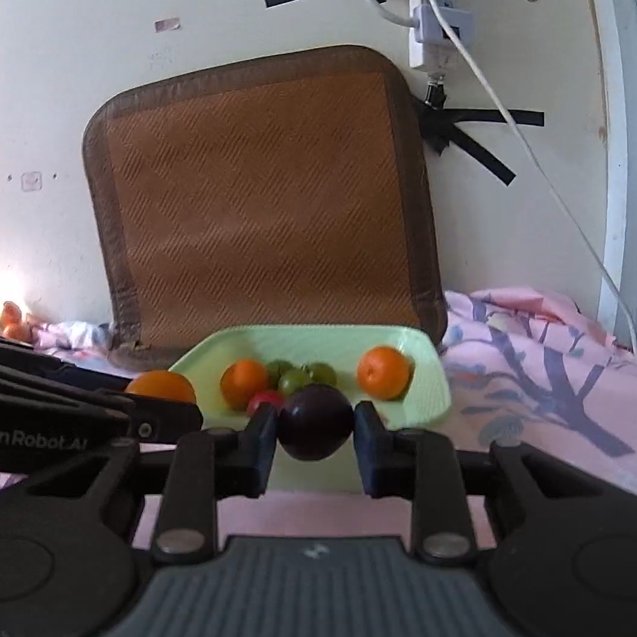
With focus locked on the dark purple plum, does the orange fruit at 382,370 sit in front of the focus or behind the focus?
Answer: behind the focus
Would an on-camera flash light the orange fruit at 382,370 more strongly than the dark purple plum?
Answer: no
